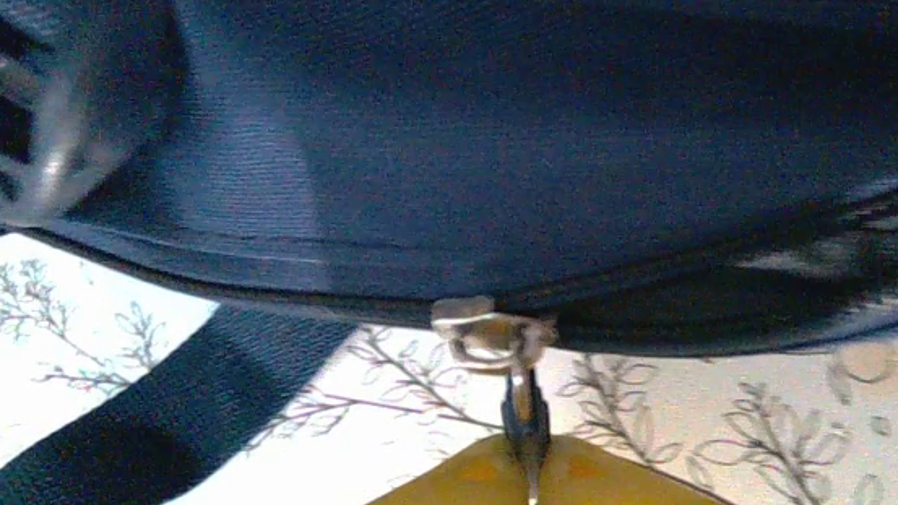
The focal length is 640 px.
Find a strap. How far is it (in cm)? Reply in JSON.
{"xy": [138, 450], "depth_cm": 11.6}
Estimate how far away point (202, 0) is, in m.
0.082
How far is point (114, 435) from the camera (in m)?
0.116
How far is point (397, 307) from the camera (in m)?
0.106
